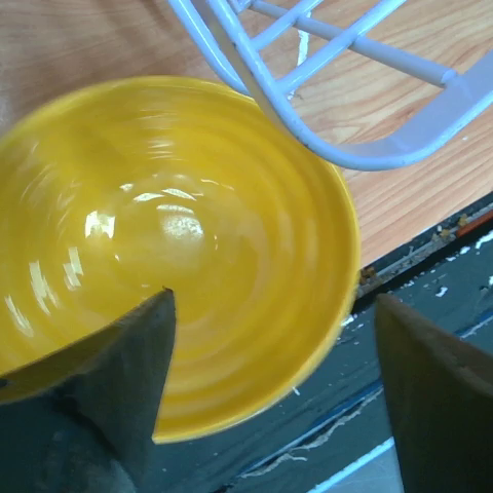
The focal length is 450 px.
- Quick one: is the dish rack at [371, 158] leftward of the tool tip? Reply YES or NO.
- NO.
